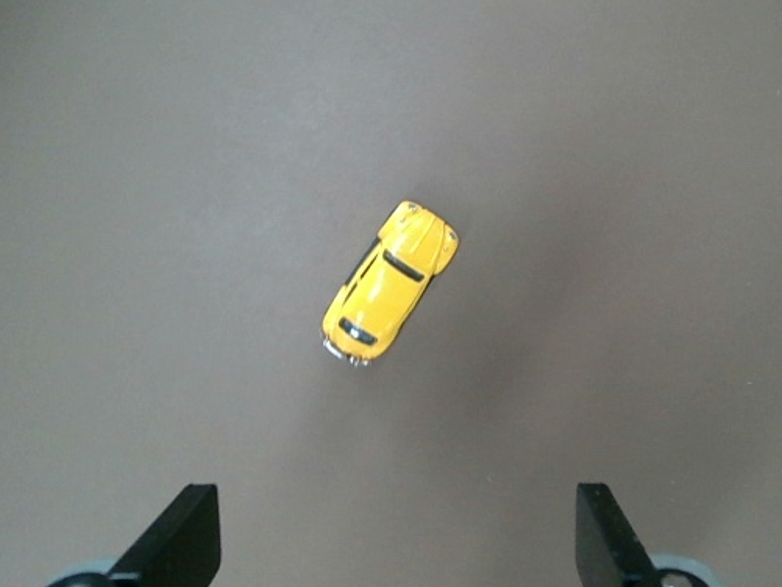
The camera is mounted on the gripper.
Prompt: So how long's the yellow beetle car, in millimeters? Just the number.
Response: 112

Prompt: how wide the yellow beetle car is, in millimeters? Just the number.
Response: 45

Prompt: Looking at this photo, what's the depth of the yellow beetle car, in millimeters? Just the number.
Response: 379

